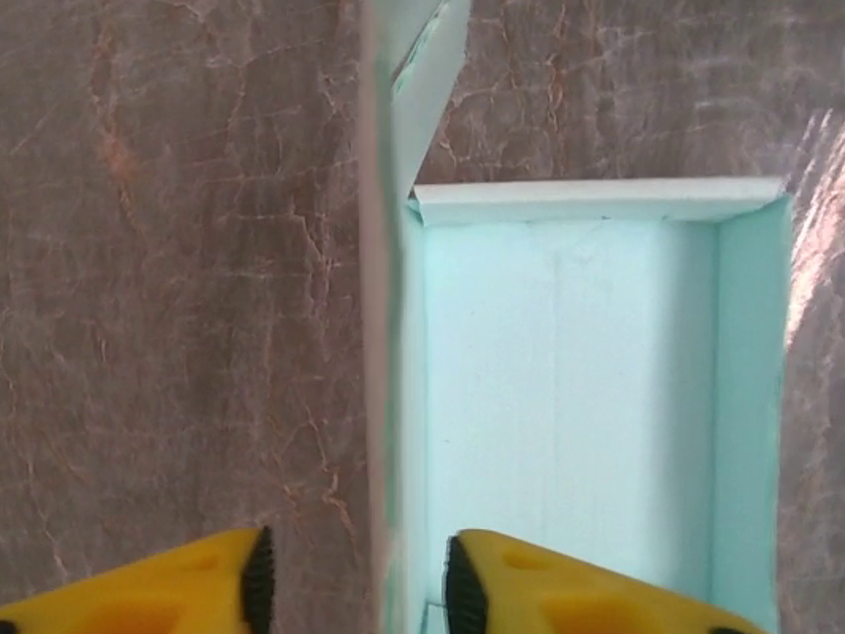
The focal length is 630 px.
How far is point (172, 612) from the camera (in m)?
0.068
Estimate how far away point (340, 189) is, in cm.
22.6
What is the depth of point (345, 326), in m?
0.230
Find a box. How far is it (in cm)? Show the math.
Location: (572, 336)
Edges: (364, 324), (783, 324)
Size in the image = 783 − 364 = 419 px
Real size ≈ 14.1 cm
Distance from the camera = focal length × real size ÷ size in the image = 630 × 14.1 ÷ 419 = 21.2 cm
